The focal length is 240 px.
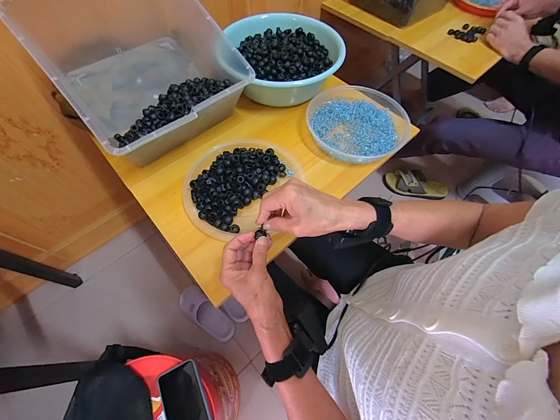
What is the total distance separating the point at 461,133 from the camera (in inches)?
30.52

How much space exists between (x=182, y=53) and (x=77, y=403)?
73.5 cm

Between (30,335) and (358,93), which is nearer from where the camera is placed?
(358,93)

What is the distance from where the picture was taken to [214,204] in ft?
1.484

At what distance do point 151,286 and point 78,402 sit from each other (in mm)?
509

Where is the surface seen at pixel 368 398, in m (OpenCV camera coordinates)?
(0.080, 0.169, 0.218)

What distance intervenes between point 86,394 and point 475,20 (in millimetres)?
1425

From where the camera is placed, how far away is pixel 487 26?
788 mm

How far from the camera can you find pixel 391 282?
1.272 feet

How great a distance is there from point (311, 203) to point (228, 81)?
378 mm

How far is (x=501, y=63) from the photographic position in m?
0.707

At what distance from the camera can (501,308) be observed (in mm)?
171

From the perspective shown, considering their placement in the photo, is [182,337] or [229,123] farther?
[182,337]

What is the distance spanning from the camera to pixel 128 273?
0.911 metres

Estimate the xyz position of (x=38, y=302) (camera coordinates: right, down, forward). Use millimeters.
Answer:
(-829, 316, 834)

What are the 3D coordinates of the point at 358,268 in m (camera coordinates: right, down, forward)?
(0.150, 0.111, 0.464)

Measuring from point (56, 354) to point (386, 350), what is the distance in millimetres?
1032

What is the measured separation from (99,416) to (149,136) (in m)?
0.471

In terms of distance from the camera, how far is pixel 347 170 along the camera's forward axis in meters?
0.522

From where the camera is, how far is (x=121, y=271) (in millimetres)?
910

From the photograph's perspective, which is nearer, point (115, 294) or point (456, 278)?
point (456, 278)

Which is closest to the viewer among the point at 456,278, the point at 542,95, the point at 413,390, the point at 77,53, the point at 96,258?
the point at 413,390

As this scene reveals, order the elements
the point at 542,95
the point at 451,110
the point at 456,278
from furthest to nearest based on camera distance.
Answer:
the point at 451,110, the point at 542,95, the point at 456,278
